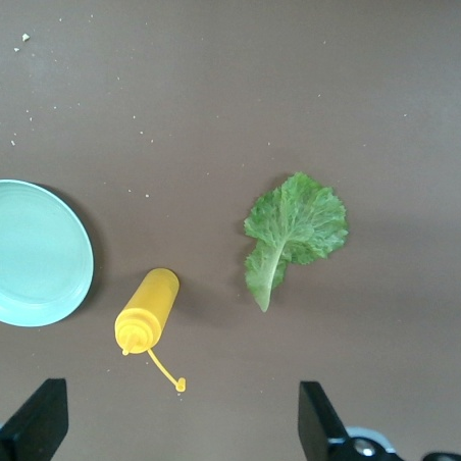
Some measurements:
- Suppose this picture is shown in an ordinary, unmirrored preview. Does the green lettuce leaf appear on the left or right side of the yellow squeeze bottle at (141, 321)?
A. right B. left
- A
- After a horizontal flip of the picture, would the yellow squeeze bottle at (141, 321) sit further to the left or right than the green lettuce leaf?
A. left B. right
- B
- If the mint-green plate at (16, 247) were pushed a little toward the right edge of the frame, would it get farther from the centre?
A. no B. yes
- A
